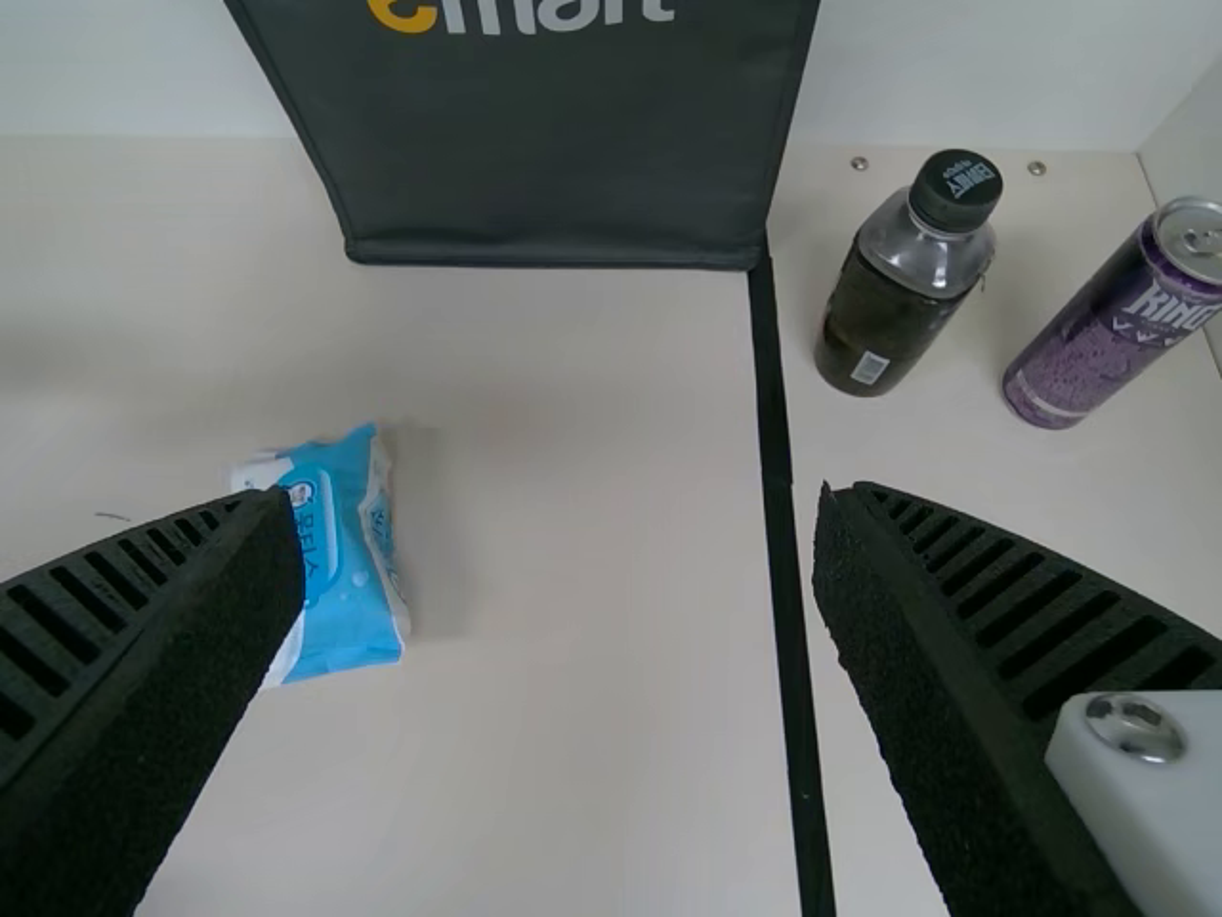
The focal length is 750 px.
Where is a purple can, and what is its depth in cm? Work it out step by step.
Location: (1156, 291)
Edges: (1091, 281), (1163, 352)
Span in pixels = sqrt((1163 - 1091)^2 + (352 - 281)^2) = 101 px
Physical span ≈ 5.3 cm
Depth = focal length * physical span / span in pixels = 750 * 5.3 / 101 = 39.4 cm
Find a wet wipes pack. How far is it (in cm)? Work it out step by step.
Location: (337, 482)
Edges: (305, 444), (342, 669)
Span in pixels = sqrt((342 - 305)^2 + (669 - 444)^2) = 228 px
Physical span ≈ 13.5 cm
Depth = focal length * physical span / span in pixels = 750 * 13.5 / 228 = 44.4 cm
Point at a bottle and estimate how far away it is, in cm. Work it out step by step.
Location: (923, 249)
Edges: (857, 232), (956, 307)
Span in pixels = sqrt((956 - 857)^2 + (307 - 232)^2) = 124 px
Physical span ≈ 6.6 cm
Depth = focal length * physical span / span in pixels = 750 * 6.6 / 124 = 39.9 cm
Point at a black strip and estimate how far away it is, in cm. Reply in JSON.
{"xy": [812, 851], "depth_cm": 38.6}
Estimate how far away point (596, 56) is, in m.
0.398
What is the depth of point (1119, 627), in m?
0.075
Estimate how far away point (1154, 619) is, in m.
0.075
